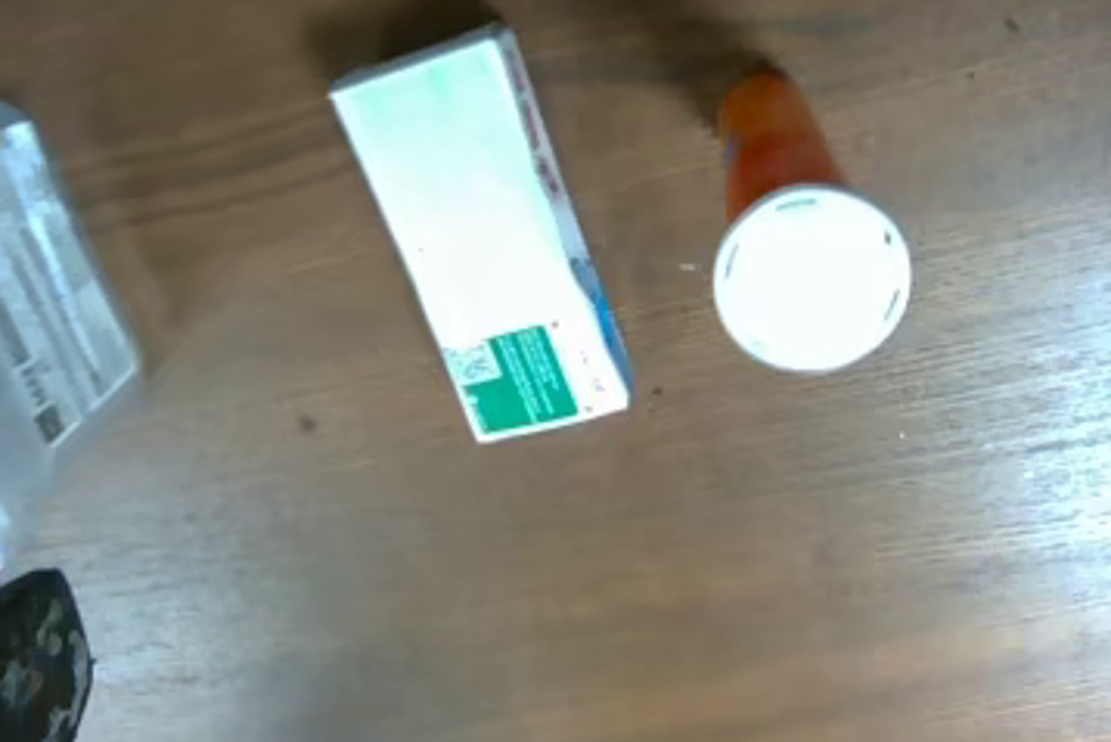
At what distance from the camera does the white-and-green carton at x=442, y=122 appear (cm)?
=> 28.7 centimetres
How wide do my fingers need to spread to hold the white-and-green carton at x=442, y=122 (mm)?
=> 52 millimetres
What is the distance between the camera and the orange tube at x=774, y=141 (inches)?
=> 9.0 inches
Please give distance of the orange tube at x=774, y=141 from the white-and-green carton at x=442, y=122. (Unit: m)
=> 0.102 metres
